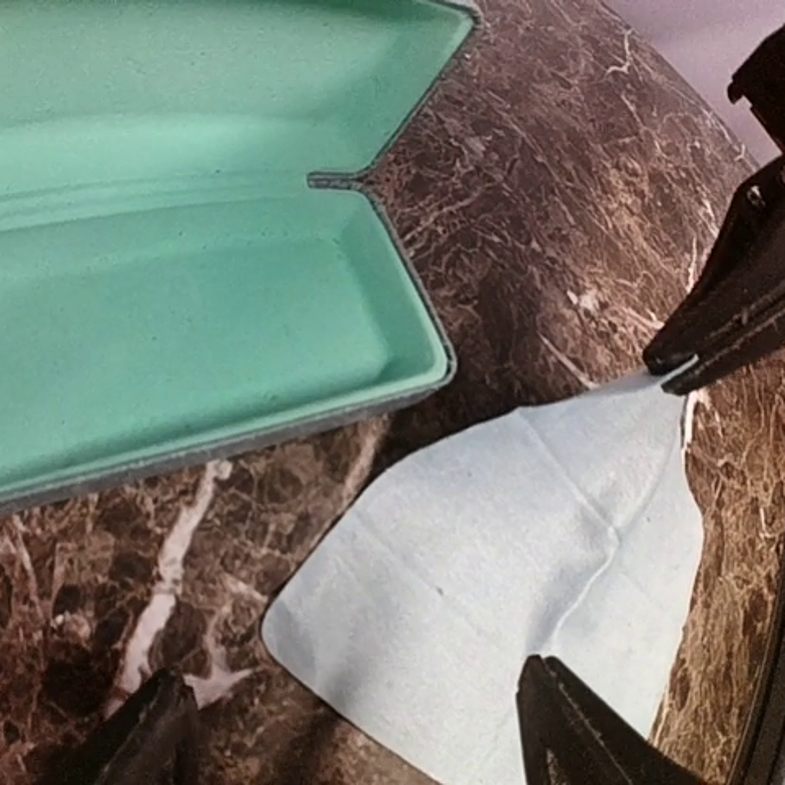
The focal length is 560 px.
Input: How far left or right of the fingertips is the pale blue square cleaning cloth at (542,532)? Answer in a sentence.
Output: It comes to 55 mm right.
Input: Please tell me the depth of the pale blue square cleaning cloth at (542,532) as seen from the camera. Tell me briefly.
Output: Roughly 157 mm.
